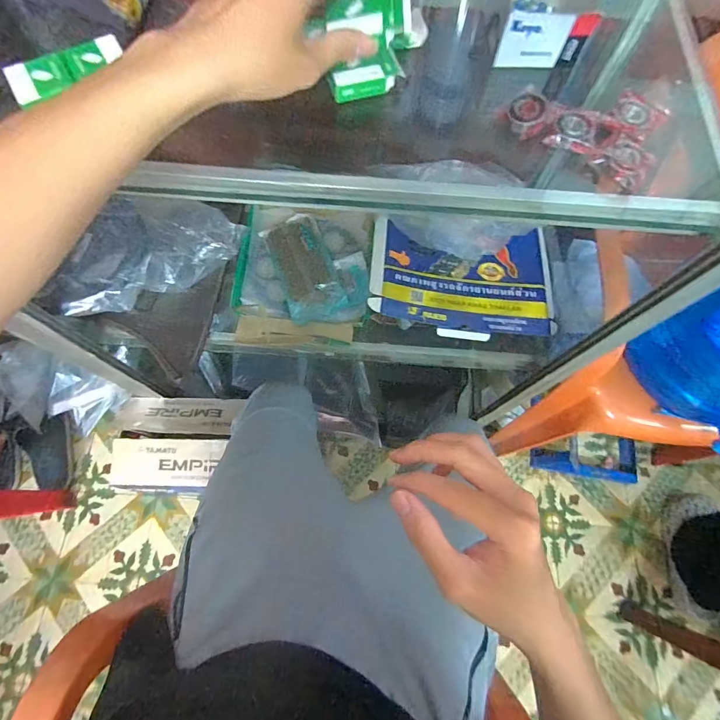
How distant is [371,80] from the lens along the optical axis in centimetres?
35.6

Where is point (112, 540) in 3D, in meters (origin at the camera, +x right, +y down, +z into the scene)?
(-0.574, 0.419, 0.938)

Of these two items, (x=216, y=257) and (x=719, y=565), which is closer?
(x=216, y=257)

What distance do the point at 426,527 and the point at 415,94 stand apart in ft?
1.82

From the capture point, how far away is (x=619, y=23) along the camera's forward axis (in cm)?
48.3

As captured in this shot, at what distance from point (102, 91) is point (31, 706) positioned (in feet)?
1.71

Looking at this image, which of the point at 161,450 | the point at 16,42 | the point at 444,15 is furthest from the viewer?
the point at 161,450

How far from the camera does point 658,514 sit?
0.99 metres

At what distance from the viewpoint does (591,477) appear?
101.4 centimetres

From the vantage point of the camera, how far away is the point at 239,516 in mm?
531

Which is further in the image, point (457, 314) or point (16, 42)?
point (457, 314)

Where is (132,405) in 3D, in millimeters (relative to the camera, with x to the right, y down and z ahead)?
(-489, 99, 872)

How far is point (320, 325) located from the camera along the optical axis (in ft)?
2.19

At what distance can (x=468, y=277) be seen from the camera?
0.67m

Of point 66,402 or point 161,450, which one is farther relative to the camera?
point 66,402

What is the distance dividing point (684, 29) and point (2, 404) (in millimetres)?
1350

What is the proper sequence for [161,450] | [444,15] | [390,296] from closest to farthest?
[444,15]
[390,296]
[161,450]

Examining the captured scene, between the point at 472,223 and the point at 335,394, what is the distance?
49.0 centimetres

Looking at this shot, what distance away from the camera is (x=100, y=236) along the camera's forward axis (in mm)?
611

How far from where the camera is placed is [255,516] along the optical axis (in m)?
0.55

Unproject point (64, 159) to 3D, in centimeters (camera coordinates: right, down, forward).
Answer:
(-16.5, -11.2, 22.5)

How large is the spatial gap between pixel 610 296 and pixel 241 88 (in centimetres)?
51.2

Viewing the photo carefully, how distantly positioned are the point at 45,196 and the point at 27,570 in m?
1.05
